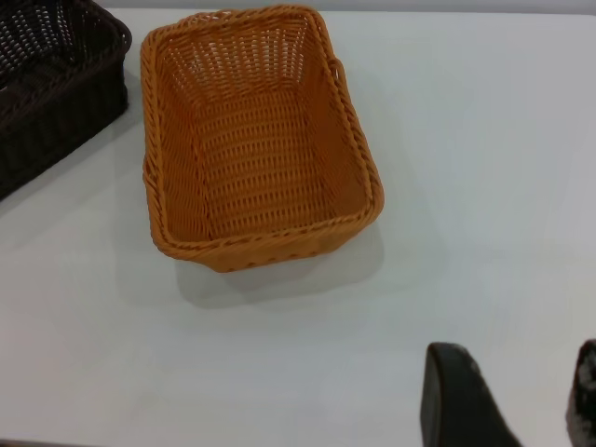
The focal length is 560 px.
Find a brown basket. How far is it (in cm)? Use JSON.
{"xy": [256, 140], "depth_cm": 62.8}
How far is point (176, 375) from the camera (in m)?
0.493
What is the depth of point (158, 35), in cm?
60.8
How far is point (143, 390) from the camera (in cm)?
48.8
